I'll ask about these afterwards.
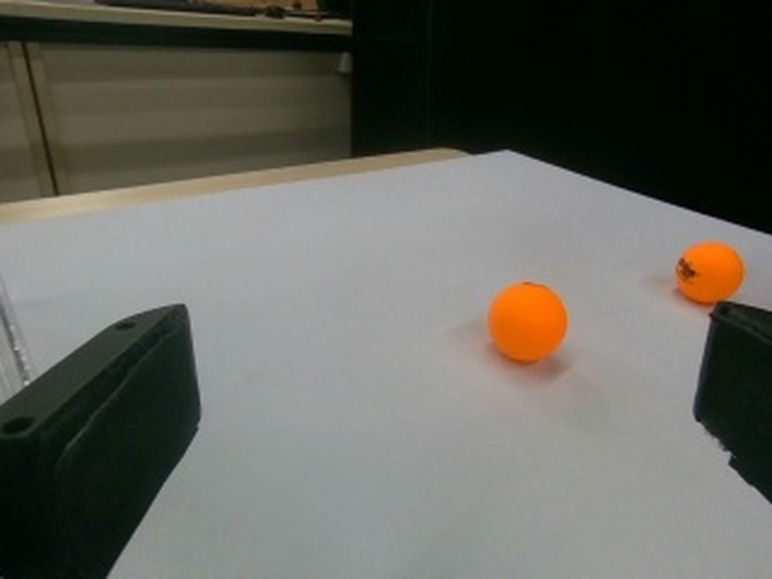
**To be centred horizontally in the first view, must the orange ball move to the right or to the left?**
Left.

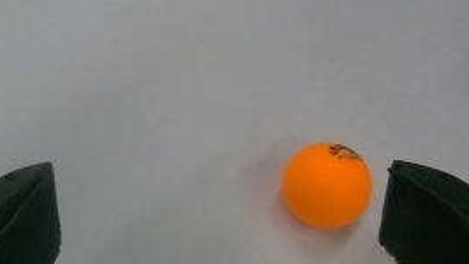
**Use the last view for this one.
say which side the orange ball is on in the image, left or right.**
Right.

